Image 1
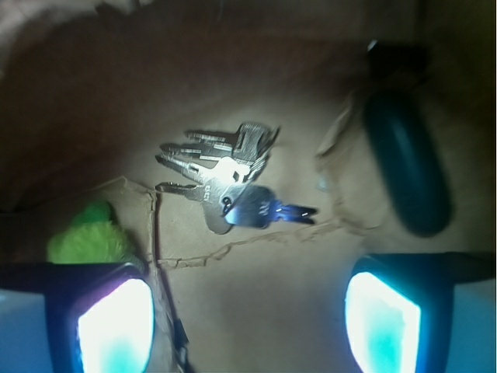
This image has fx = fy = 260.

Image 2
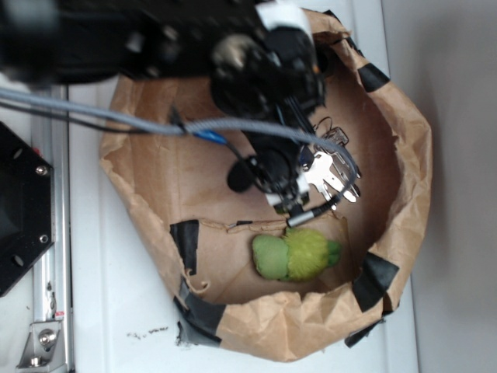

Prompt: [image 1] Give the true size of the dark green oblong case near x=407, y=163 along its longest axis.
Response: Around 7.4 centimeters

